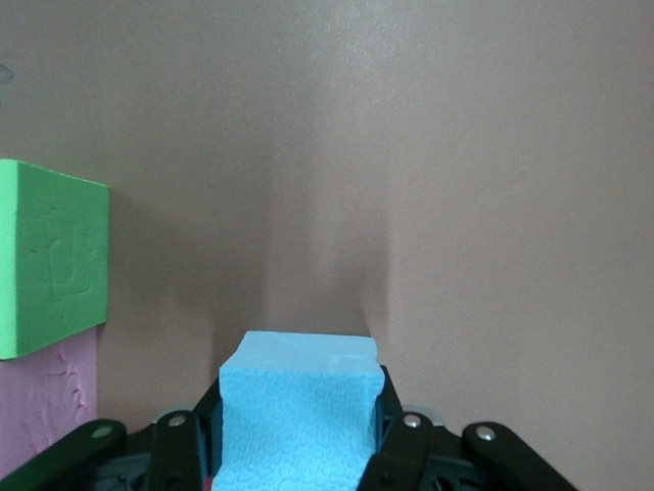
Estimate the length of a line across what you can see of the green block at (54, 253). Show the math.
Real size ≈ 6.0 cm
Endpoints: (54, 171), (54, 342)
Size in pixels = 342 - 171 = 171 px
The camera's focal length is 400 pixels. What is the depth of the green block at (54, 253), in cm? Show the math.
Depth = focal length × real size / size in pixels = 400 × 6.0 / 171 = 14.0 cm
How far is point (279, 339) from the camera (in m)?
0.16
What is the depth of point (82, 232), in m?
0.15
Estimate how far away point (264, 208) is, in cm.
18.2
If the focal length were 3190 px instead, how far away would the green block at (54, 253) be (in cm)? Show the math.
Depth = focal length × real size / size in pixels = 3190 × 6.0 / 171 = 111.9 cm
